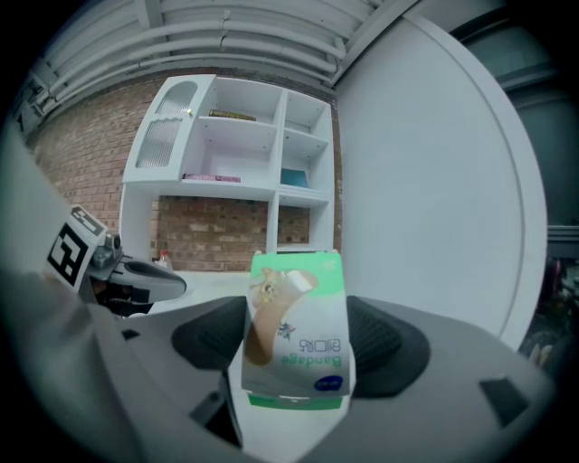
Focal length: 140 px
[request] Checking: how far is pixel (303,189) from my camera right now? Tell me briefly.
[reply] The distance from the camera to pixel (303,189) is 61.8cm.
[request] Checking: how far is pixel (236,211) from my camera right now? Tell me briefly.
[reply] The distance from the camera to pixel (236,211) is 80.8cm.
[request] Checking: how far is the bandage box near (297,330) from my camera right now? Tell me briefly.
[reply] The distance from the camera to the bandage box near (297,330) is 7.4cm.
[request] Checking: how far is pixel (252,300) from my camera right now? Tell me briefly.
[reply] The distance from the camera to pixel (252,300) is 8.8cm.
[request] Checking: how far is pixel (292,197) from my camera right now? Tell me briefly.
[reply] The distance from the camera to pixel (292,197) is 62.7cm.
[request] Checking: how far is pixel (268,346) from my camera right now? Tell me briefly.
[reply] The distance from the camera to pixel (268,346) is 7.0cm.
